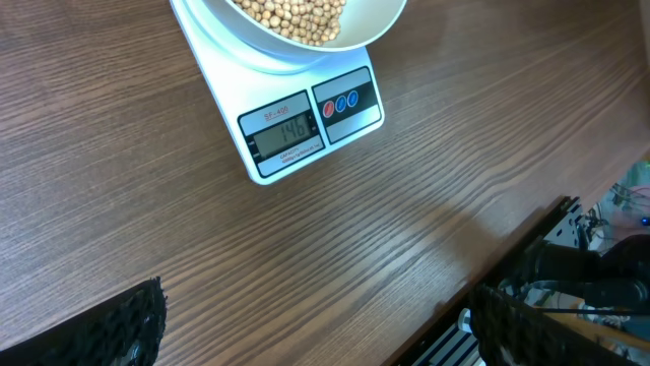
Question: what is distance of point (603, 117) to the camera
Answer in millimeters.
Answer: 599

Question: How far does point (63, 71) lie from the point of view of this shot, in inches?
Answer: 8.7

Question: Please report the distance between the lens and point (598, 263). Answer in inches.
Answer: 14.9

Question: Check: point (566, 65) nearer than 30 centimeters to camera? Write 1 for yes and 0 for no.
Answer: 0

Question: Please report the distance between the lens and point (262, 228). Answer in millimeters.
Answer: 291

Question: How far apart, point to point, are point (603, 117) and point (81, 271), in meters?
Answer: 0.797

